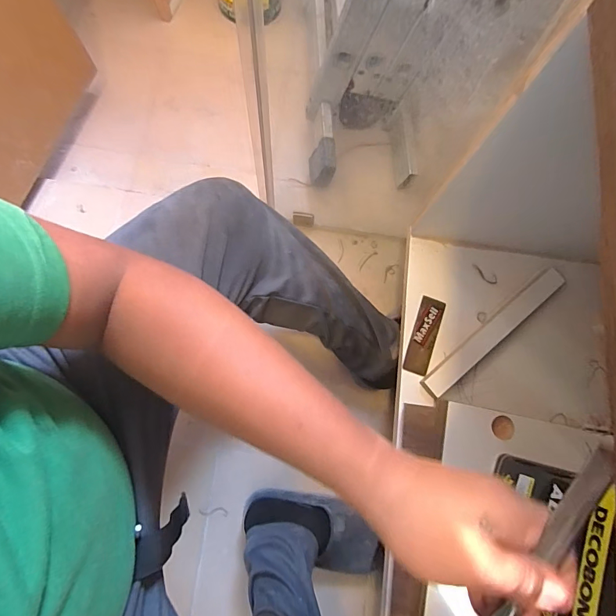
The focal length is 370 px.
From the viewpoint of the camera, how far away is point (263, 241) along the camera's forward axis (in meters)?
0.48

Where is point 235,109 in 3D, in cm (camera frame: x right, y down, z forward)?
(-17.3, -47.4, 89.1)

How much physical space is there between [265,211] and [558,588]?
45.2 centimetres

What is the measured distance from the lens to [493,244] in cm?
66.3

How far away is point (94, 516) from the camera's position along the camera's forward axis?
27.0 centimetres

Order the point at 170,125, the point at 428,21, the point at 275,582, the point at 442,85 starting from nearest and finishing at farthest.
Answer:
the point at 442,85 → the point at 275,582 → the point at 428,21 → the point at 170,125

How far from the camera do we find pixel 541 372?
0.64 m

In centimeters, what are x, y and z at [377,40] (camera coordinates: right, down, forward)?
(12.4, -47.8, 66.6)

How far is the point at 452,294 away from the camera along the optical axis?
65.4 centimetres

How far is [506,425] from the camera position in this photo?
56.1 centimetres

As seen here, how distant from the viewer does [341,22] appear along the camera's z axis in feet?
2.07

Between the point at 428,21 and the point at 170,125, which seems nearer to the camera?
the point at 428,21

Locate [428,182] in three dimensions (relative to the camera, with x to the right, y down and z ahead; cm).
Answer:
(25.6, -26.7, 79.7)

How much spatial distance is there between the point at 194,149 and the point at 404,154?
1.587 ft

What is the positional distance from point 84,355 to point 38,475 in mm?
159

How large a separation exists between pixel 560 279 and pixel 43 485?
2.442ft

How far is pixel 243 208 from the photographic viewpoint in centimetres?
46.0

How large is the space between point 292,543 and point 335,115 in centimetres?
82.4

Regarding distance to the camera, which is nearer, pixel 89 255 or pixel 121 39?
pixel 89 255

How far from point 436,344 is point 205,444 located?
463 mm

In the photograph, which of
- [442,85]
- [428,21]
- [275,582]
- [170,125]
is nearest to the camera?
[442,85]

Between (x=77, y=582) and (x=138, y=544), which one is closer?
(x=77, y=582)

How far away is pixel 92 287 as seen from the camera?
0.808 feet
